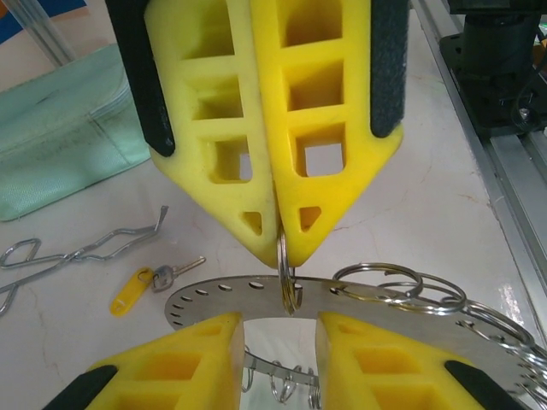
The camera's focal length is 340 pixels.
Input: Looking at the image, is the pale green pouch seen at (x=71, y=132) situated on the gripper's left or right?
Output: Left.
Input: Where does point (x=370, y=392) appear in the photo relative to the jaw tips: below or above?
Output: Below.
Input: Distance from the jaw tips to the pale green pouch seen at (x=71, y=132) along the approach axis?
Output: 32 centimetres.
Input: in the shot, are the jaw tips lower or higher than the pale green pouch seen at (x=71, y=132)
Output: Lower.
